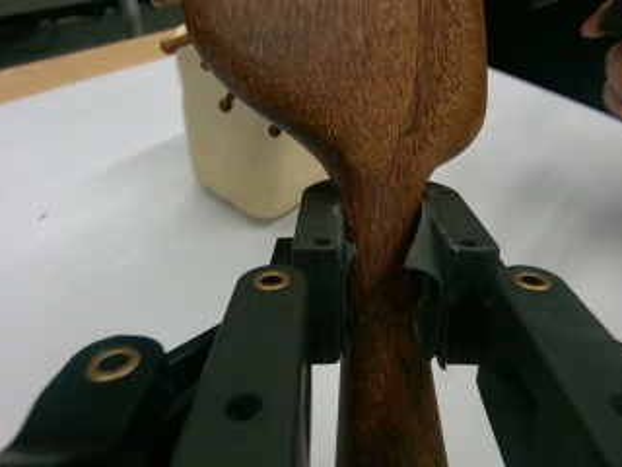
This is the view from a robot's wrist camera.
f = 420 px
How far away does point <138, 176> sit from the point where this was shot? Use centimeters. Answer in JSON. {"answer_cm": 32.0}
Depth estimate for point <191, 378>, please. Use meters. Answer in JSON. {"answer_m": 0.073}
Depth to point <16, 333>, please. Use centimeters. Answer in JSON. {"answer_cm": 22.3}
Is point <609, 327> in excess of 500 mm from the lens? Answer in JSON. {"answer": false}
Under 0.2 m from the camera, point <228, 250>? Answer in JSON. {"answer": false}
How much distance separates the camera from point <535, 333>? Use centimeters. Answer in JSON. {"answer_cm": 5.8}
